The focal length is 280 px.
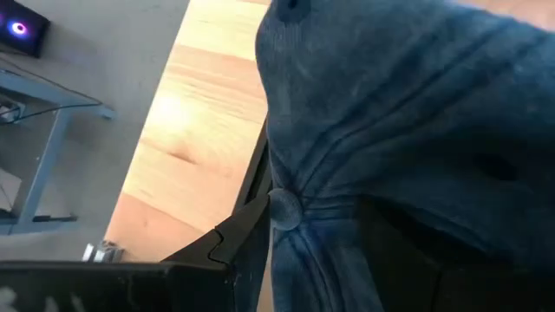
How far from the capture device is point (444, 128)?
3.59 inches

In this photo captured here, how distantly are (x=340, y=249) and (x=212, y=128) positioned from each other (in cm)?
16.2

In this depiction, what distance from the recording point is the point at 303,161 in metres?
0.112

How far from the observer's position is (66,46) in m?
1.446

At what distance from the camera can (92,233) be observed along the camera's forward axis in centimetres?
119.1

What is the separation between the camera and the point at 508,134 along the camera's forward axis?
0.274 feet

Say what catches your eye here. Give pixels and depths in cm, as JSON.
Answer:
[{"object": "blue cap", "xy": [347, 130], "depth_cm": 10.4}]

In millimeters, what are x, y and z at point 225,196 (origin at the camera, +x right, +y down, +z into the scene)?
(-42, 29, 220)

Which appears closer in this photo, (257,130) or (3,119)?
(257,130)

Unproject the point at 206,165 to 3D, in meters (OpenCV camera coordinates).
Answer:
(-0.060, 0.005, 0.230)

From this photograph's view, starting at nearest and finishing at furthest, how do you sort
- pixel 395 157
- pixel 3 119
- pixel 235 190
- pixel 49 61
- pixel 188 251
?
pixel 188 251 → pixel 395 157 → pixel 235 190 → pixel 3 119 → pixel 49 61

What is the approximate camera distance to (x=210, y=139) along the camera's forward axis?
23.3 centimetres

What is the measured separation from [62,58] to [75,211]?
31.86 inches

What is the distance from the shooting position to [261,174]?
214 millimetres

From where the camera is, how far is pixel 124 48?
132.4 cm

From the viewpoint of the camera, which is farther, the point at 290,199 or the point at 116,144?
the point at 116,144

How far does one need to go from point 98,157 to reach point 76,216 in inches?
10.89

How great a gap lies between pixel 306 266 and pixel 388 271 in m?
0.048
